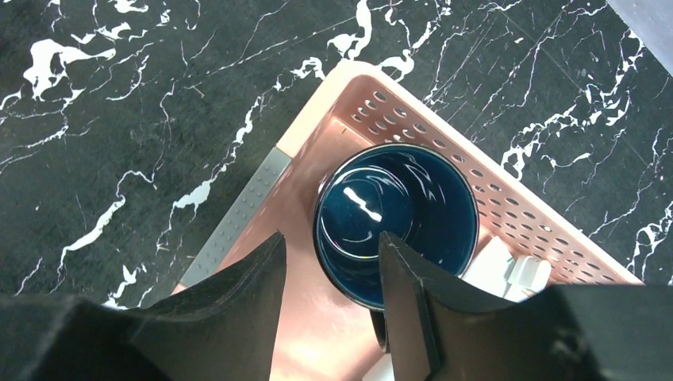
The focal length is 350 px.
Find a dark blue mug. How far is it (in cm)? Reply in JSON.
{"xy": [398, 190], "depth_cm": 24.2}
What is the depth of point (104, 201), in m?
0.230
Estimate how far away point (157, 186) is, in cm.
23.7
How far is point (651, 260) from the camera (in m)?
0.320
